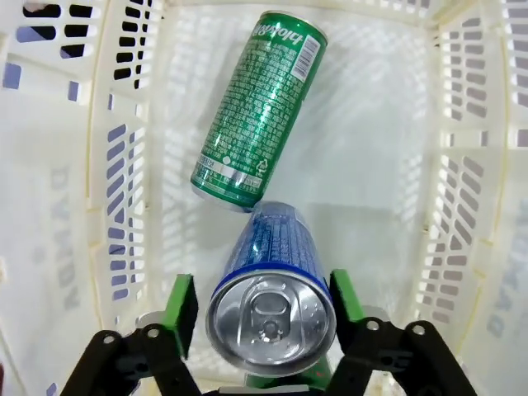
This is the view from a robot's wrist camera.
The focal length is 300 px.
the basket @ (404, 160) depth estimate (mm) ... 223
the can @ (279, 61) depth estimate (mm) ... 170
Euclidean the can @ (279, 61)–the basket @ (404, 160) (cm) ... 12.9
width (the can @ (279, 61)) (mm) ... 49
